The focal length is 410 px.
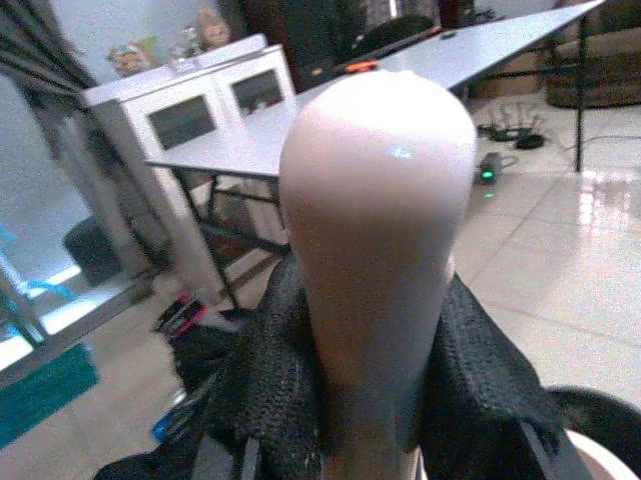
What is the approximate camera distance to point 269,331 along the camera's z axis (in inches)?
2.49

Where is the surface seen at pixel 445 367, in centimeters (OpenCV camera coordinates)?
(1.8, 1.9, 6.0)

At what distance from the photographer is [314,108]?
69 mm

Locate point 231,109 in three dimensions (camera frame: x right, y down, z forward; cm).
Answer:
(-31.5, -45.5, 140.2)

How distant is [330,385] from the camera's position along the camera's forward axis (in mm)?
65

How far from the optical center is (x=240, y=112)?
1433 millimetres

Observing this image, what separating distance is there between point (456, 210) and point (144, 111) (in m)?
1.34

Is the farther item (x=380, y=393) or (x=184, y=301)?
(x=184, y=301)

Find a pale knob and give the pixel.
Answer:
(377, 199)

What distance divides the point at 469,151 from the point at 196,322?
963 mm

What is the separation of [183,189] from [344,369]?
1070mm

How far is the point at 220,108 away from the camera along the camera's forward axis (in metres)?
1.38

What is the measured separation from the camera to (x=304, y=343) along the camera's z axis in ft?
0.21

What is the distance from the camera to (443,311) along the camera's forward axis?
6.4cm

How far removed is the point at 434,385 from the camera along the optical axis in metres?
0.06

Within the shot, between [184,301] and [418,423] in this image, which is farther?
[184,301]
